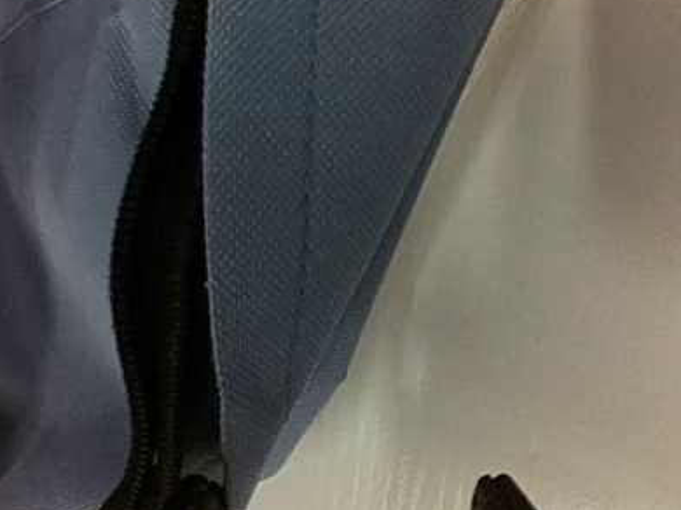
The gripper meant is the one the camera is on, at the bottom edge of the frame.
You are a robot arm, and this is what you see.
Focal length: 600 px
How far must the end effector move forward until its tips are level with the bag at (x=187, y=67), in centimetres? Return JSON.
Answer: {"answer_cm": 2.2}
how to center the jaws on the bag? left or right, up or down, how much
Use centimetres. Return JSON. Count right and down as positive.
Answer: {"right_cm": -2.8, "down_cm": -6.7}
